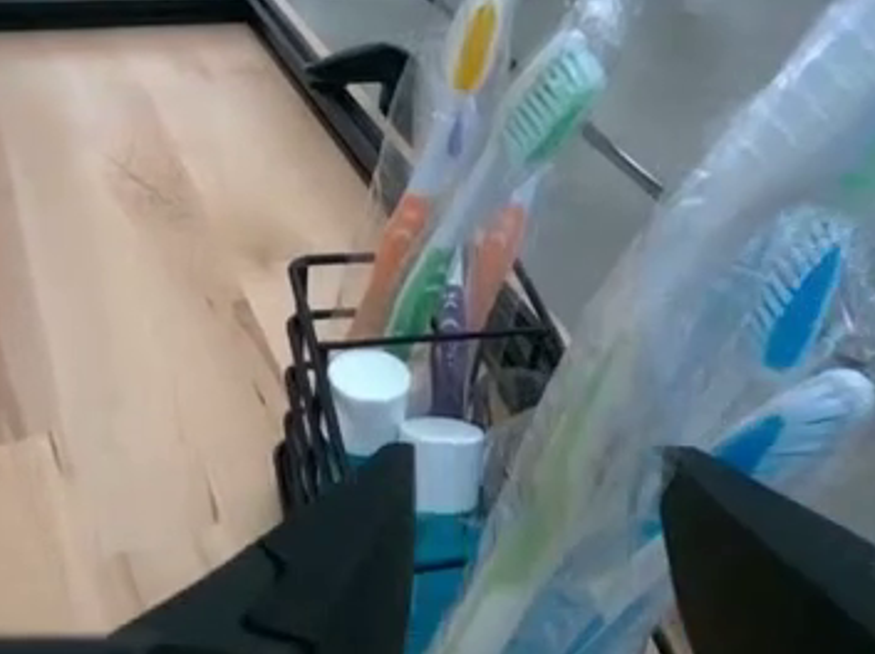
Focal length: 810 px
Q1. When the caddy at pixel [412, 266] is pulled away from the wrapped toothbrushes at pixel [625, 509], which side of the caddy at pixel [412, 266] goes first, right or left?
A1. left

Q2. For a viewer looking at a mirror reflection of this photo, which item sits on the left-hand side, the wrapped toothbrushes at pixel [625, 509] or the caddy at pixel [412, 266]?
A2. the wrapped toothbrushes

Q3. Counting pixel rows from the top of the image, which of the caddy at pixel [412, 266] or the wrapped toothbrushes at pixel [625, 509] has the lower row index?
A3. the caddy

